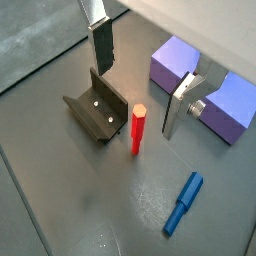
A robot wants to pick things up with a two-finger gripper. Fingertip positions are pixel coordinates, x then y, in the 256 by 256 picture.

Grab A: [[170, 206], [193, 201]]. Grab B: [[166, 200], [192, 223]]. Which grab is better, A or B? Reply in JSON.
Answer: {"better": "B", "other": "finger_hits_object"}

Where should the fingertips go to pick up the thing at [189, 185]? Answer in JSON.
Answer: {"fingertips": [[172, 192], [193, 215]]}

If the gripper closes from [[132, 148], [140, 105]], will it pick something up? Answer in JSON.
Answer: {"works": true}

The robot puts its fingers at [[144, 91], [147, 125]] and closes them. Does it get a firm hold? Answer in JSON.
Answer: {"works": false, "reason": "finger_hits_object"}

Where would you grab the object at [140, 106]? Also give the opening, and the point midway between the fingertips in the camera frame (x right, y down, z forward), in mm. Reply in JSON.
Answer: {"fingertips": [[125, 123], [150, 128]], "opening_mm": 43, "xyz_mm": [22, -2, 269]}

